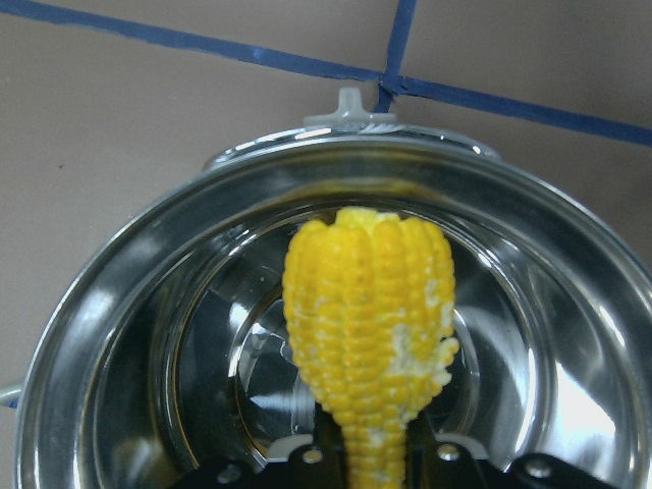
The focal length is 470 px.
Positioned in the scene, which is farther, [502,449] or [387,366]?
[502,449]

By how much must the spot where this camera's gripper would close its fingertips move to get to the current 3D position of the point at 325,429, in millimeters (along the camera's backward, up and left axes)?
(34, 9, 13)

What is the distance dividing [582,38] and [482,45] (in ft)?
0.188

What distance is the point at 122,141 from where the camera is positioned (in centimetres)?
28.3

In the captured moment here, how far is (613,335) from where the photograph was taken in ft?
0.560

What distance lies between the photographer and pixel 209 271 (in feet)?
0.721

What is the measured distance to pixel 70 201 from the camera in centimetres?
28.8

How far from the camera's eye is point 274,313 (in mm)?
251

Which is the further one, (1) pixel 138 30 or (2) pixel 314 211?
(1) pixel 138 30

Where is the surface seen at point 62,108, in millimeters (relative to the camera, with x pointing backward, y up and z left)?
(-282, 82, 159)

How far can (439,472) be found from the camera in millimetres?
105

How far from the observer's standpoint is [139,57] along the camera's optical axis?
27.7 centimetres

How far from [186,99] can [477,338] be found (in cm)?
21.3

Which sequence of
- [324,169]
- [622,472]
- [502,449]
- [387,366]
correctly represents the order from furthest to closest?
[502,449]
[622,472]
[324,169]
[387,366]

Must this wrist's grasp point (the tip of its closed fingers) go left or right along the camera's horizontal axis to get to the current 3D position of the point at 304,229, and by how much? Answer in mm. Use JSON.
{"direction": "left", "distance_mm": 19}

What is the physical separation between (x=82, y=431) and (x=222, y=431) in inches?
3.66

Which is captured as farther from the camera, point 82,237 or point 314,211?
point 82,237

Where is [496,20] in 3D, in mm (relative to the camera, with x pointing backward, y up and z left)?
(-271, 129, -96)

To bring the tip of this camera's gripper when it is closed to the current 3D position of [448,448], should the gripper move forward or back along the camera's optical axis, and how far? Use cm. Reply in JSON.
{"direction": "back", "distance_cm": 4.8}

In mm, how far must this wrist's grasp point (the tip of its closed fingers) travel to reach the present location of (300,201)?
77

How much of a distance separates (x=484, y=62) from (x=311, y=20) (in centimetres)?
10.3

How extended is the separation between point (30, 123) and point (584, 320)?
1.029ft

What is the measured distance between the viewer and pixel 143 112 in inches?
11.05

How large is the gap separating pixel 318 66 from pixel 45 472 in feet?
0.766

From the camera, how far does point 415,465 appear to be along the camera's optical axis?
11.1 cm

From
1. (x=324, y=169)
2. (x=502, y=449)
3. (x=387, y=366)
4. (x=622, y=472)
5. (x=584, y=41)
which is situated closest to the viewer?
(x=387, y=366)

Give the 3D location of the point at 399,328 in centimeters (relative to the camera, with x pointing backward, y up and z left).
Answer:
(-11.9, -2.1, -1.8)
